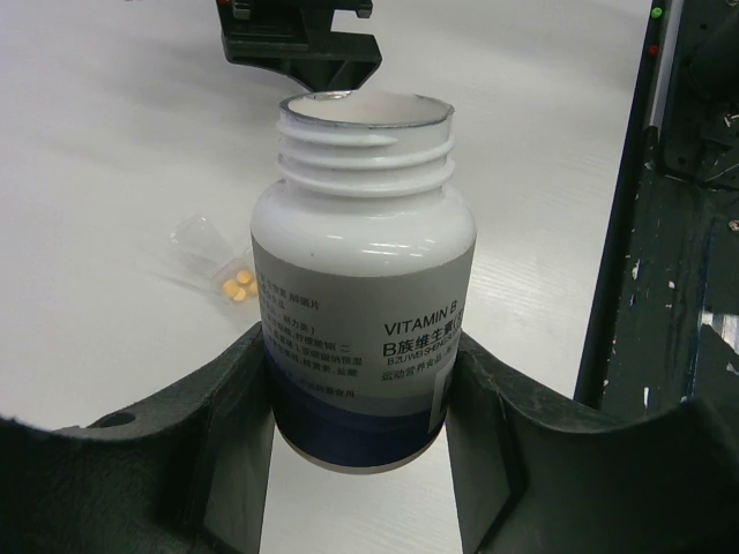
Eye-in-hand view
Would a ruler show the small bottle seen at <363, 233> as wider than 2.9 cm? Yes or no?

yes

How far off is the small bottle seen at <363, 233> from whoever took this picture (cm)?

8.3 cm

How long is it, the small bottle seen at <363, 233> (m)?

0.091 m

